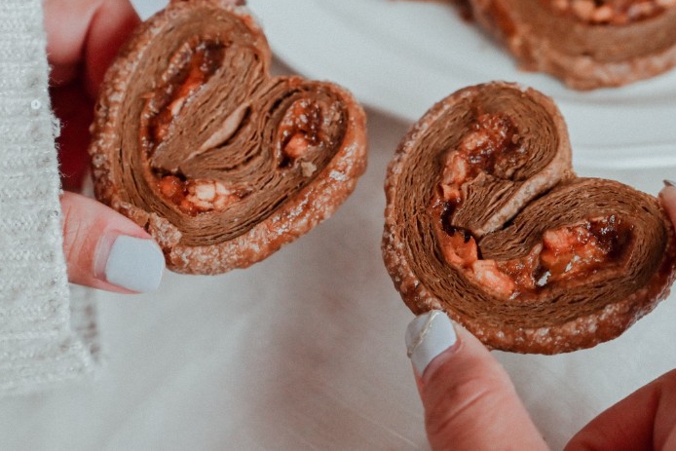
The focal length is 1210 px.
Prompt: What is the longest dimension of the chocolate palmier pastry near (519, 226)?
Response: The estimate for the length of the chocolate palmier pastry near (519, 226) is 6.2 cm.

